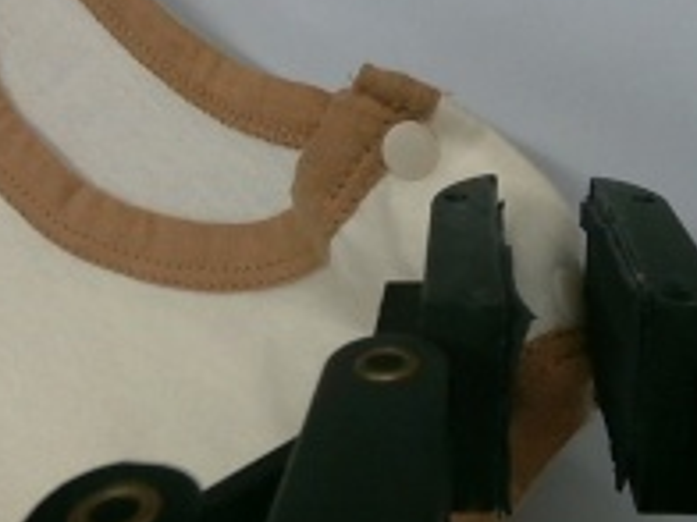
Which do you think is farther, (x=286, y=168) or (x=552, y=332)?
(x=286, y=168)

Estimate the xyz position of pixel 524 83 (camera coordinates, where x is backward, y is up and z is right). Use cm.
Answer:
(-15.3, 3.6, 3.6)

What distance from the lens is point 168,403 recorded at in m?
0.144

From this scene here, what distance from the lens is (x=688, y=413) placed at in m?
0.072

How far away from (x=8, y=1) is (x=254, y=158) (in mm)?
75

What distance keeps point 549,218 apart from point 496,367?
33 millimetres

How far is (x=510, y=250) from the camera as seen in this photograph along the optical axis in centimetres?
9.3

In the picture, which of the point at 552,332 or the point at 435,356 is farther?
the point at 552,332

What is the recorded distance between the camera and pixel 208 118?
16.4 cm

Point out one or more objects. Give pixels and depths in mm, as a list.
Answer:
- white snap button (410, 147): 112 mm

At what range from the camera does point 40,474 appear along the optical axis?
5.68 inches

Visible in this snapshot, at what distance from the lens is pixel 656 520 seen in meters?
0.121

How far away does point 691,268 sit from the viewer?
0.248 ft

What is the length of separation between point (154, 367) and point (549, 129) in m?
0.086

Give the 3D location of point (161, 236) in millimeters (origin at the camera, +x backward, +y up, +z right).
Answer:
(-155, 5, -34)

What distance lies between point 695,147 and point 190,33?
0.352ft

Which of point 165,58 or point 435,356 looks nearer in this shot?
point 435,356

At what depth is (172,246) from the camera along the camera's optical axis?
15.4cm
